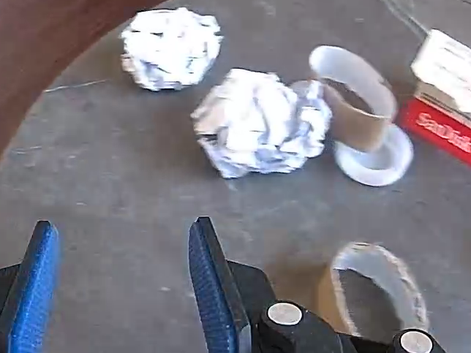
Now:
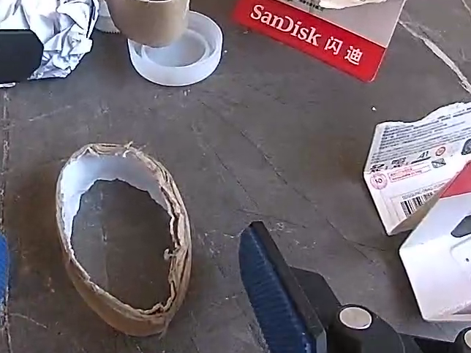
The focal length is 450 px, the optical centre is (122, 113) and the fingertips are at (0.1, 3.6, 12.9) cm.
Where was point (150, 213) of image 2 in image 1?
[375, 297]
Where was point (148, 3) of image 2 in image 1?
[368, 116]
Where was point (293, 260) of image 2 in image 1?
[469, 328]
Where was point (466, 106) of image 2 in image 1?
out of view
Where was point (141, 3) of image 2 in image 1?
[362, 115]
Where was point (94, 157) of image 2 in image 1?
[350, 253]
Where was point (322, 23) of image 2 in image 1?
out of view
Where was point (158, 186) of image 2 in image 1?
[397, 277]
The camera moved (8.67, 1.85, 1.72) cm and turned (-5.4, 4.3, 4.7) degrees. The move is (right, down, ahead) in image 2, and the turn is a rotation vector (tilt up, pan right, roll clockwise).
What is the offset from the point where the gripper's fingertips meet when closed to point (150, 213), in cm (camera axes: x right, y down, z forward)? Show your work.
Same point in image 1: (375, 297)
Lens distortion: too large to triangulate
Depth by eye ≈ 14.5 cm
Right of the camera = (x − centre x) × depth / focal length = (150 − 122) × 14.5 / 450 = 0.9 cm
Down from the camera = (y − centre y) × depth / focal length = (213 − 113) × 14.5 / 450 = 3.2 cm
From the fingertips = (right, down, depth) − fingertips = (0.9, 3.2, 14.5) − (0.1, 3.6, 12.9) = (0.8, -0.4, 1.6) cm
Between the fingers? no
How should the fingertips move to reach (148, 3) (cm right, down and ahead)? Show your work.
Same point in image 1: (368, 116)
Lens distortion: too large to triangulate
Depth by eye ≈ 16.9 cm
Right of the camera = (x − centre x) × depth / focal length = (148 − 122) × 16.9 / 450 = 1.0 cm
Down from the camera = (y − centre y) × depth / focal length = (3 − 113) × 16.9 / 450 = -4.1 cm
From the fingertips = (right, down, depth) − fingertips = (1.0, -4.1, 16.9) − (0.1, 3.6, 12.9) = (0.9, -7.7, 4.0) cm
Between the fingers? no
